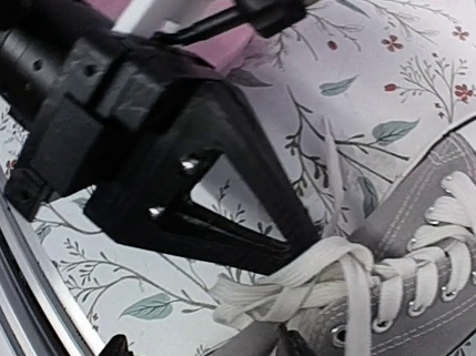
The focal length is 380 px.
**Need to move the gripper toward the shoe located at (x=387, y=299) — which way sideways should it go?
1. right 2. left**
1.

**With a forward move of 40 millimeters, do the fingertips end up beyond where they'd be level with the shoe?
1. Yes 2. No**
1.

